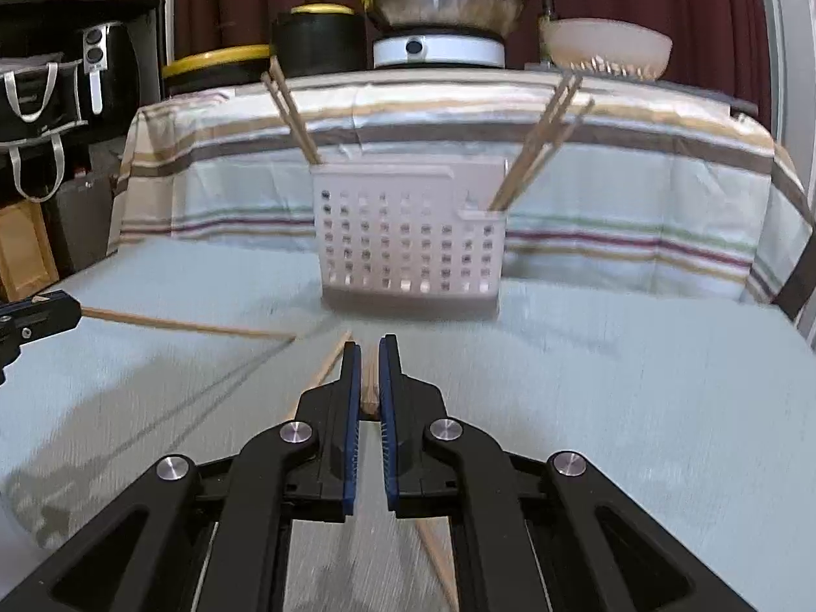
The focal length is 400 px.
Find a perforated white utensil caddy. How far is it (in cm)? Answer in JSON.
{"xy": [408, 238], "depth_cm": 36.1}
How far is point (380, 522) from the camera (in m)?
0.183
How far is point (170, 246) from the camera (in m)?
0.600
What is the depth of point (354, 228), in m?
0.372
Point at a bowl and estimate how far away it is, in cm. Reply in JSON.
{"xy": [614, 48], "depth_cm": 43.8}
